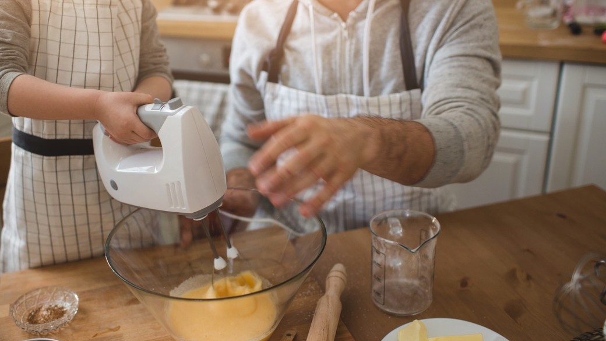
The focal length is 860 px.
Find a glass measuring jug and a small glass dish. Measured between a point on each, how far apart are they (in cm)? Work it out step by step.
Glass measuring jug: pixel (403, 261), depth ≈ 106.5 cm
Small glass dish: pixel (44, 309), depth ≈ 106.8 cm
Gap across the image ≈ 45.0 cm
Depth gap = 106.8 − 106.5 = 0.3 cm
Straight-line distance = √(gap across the image² + depth gap²) = √(45.0² + 0.3²) = 45.0 cm
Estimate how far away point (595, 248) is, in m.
1.166
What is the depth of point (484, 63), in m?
1.264
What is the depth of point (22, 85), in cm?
99.0
